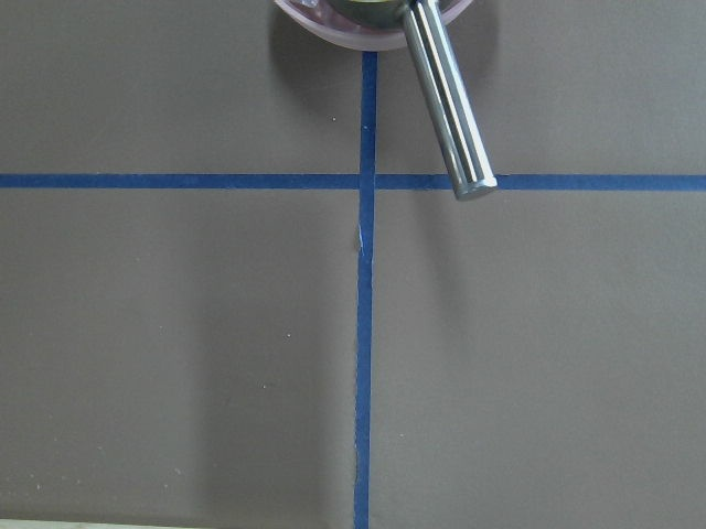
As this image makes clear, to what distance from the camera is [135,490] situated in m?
0.358

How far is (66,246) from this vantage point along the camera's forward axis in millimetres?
358

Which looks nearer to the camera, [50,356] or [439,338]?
[439,338]

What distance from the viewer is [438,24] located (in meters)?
0.234

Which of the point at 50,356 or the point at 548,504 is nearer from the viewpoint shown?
the point at 548,504

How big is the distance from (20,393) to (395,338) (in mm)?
271

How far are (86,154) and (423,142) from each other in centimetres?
23.3

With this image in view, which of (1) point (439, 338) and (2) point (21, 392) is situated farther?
(2) point (21, 392)

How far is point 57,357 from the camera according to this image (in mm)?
361

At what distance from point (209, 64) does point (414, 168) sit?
0.513ft

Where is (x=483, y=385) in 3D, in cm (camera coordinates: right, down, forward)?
(8.6, 8.1, 33.8)

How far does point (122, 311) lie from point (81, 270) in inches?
1.64

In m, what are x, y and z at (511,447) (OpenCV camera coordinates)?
(0.104, 0.123, 0.337)

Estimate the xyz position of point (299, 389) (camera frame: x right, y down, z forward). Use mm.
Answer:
(-37, 86, 348)

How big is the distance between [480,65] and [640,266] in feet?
0.545

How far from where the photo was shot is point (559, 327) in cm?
33.3

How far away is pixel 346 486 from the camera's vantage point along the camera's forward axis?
1.136ft

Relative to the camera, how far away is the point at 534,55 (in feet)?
1.082

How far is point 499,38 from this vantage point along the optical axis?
0.331m

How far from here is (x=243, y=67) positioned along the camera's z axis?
13.59 inches

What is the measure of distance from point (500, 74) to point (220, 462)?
322 mm
